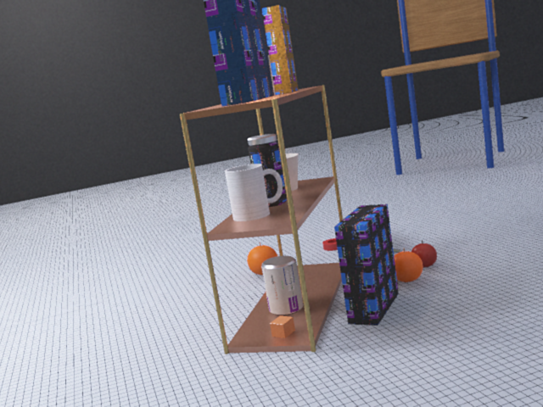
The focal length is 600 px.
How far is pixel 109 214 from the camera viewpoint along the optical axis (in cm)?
284.3

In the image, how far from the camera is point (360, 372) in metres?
0.998

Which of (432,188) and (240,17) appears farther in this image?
(432,188)

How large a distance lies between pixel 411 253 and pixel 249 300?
38.7cm

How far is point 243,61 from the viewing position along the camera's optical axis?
1046 millimetres

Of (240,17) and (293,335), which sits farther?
(293,335)

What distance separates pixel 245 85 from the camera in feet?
3.459

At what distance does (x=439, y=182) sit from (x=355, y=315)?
1.320m

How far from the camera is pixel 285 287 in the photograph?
1.240m

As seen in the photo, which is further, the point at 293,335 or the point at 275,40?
the point at 275,40

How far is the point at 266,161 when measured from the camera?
1231 millimetres

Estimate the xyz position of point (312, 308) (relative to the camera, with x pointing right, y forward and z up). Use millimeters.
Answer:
(87, 1273, -222)

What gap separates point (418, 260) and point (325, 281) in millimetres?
222

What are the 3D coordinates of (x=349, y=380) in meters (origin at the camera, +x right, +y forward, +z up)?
(0.126, 0.979, -0.287)

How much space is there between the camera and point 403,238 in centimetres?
170.7

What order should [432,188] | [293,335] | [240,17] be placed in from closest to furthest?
[240,17] → [293,335] → [432,188]

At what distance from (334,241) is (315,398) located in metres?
0.832

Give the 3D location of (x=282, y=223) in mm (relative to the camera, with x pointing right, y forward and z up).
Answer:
(19, 1096, -36)

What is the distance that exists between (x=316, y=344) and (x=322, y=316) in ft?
0.343

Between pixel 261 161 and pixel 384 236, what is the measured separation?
29.5 centimetres

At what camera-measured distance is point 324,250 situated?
171.3 cm

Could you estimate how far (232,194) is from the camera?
1164mm

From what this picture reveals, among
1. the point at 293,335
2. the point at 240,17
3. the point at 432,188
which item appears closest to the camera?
the point at 240,17
